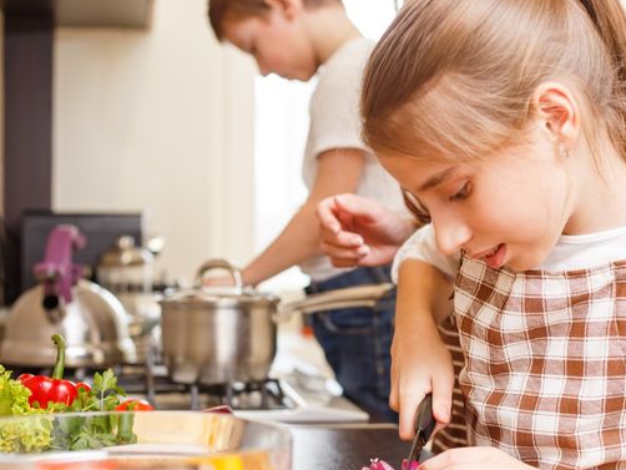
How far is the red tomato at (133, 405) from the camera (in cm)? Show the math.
Opposite edges: (114, 407), (153, 407)
Real size ≈ 3.2 cm
Apparent size = 153 - 114 = 39 px
Focal length ≈ 1090 px
Distance from the camera = focal length · real size / apparent size = 1090 · 3.2 / 39 = 89.4 cm
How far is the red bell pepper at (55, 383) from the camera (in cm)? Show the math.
Opposite edges: (56, 334), (87, 390)
Real size ≈ 5.4 cm
Apparent size = √((87 - 56)² + (390 - 334)²) = 64 px
Distance from the camera = focal length · real size / apparent size = 1090 · 5.4 / 64 = 92.0 cm
